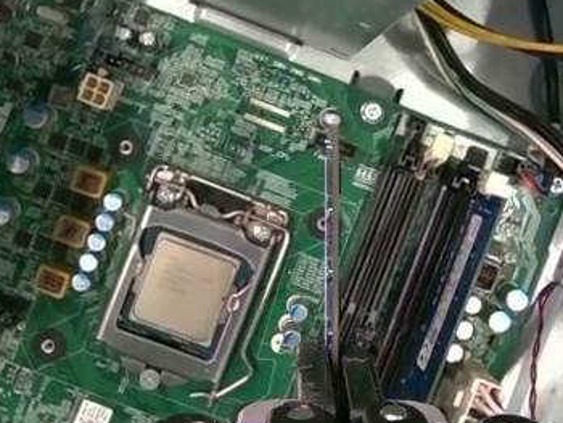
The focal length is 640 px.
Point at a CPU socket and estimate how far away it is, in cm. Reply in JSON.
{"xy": [189, 288], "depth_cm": 22.0}
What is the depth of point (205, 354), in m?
0.22
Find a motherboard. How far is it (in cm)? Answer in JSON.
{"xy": [98, 227], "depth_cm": 21.7}
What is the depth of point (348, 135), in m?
0.23
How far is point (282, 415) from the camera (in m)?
0.11
